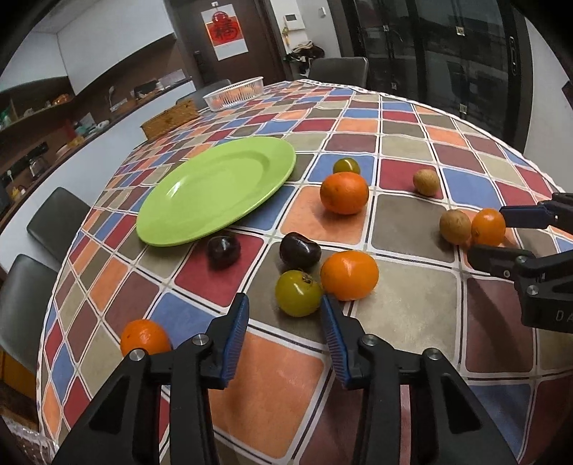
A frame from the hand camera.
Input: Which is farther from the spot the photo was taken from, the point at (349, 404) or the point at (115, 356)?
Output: the point at (115, 356)
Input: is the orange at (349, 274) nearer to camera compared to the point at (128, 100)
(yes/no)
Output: yes
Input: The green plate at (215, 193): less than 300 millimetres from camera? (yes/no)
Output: yes
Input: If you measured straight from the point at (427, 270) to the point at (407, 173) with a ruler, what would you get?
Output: 124 millimetres
